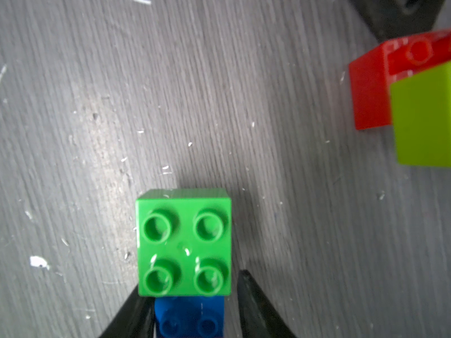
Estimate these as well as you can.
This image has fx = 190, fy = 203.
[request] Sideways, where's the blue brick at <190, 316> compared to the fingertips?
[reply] Maybe 0.6 cm to the left.
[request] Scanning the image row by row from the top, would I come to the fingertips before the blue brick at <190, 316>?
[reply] Yes.
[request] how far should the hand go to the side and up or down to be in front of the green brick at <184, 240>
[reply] Go 0.7 cm to the left and 3.8 cm up.
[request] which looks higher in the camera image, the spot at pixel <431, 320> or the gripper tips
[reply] The gripper tips are higher in the camera image.
